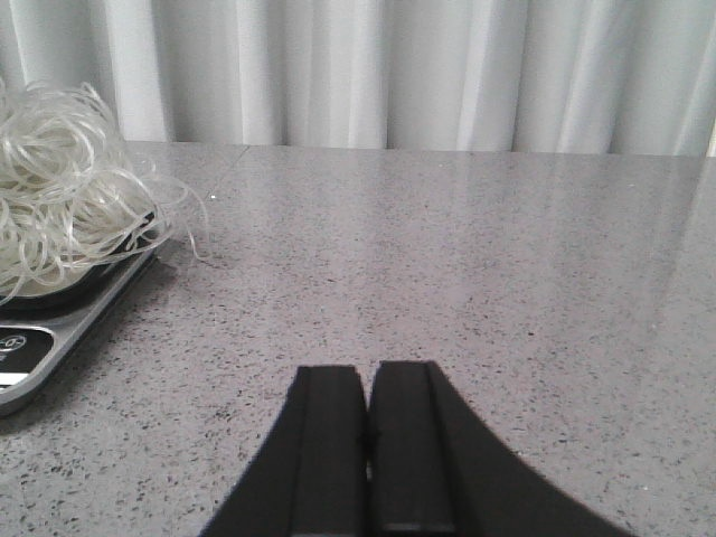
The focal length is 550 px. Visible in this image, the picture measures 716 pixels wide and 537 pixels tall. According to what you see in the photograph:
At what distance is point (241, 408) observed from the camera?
0.815ft

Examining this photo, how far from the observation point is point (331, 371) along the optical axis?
0.336 ft

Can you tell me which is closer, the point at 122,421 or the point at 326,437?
the point at 326,437

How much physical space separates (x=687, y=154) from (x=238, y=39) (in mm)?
569

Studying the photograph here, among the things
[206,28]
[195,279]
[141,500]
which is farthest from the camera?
[206,28]

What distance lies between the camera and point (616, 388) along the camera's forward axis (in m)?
0.269

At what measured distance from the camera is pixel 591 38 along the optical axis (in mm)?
641

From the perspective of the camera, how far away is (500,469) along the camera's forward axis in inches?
2.85

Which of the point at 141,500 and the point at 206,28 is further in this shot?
the point at 206,28

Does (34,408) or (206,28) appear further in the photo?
(206,28)

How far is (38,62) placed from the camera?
655 millimetres

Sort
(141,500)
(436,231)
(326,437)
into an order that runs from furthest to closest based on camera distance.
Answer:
(436,231)
(141,500)
(326,437)

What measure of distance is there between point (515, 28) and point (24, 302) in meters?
0.596

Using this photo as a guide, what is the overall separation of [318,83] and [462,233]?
342 mm

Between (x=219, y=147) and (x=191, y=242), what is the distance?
0.928 ft

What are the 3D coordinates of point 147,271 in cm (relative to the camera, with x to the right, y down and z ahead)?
(-13.6, 1.0, 36.3)

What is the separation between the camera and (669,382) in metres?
0.275

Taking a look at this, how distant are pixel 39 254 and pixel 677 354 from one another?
340 millimetres

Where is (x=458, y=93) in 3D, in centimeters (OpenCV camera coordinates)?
(12.9, -20.1, 68.7)

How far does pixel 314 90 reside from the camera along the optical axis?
69.1cm

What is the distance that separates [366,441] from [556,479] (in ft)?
0.532

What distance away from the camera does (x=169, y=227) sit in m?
0.389

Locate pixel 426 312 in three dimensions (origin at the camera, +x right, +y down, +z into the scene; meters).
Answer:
(0.043, 0.034, 0.328)
